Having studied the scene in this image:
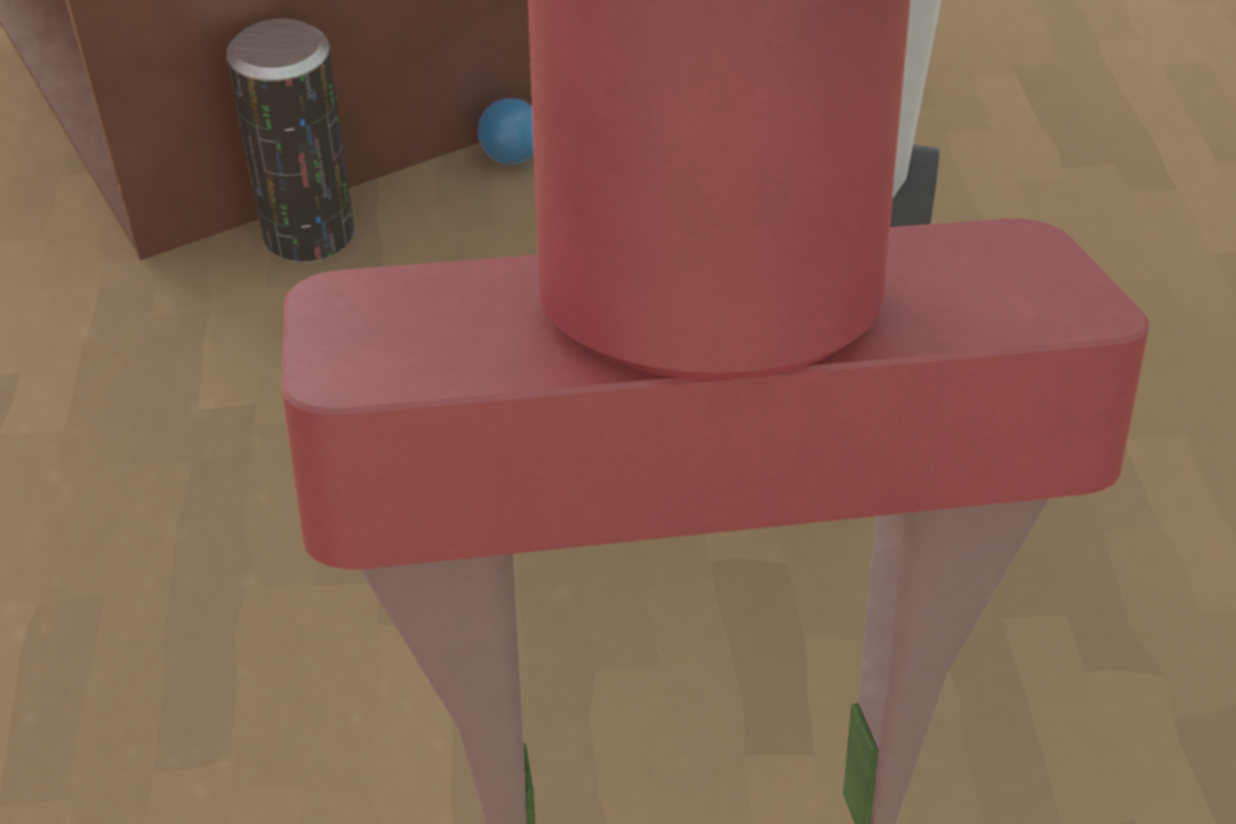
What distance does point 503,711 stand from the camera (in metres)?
0.281

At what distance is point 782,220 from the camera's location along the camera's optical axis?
0.219 meters

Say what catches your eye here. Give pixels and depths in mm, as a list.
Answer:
- ball (507, 131): 934 mm

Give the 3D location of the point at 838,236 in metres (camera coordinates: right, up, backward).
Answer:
(0.032, 0.025, -0.225)

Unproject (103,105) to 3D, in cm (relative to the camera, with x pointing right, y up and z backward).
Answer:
(-27.0, 16.1, -82.1)

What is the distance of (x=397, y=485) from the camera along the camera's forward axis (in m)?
0.236

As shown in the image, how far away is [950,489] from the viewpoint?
0.254 m

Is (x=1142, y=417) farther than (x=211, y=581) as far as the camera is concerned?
Yes

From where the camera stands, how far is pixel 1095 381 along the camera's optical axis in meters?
0.247

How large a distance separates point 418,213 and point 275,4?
0.152m

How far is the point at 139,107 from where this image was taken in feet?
2.732

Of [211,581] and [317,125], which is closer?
[211,581]

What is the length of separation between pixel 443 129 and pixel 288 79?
6.51 inches

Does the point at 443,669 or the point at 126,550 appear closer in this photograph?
the point at 443,669

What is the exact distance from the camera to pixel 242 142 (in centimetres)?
88.3

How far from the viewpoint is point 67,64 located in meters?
1.017

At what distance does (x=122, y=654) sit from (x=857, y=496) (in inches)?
21.41

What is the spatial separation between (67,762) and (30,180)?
41.4 cm
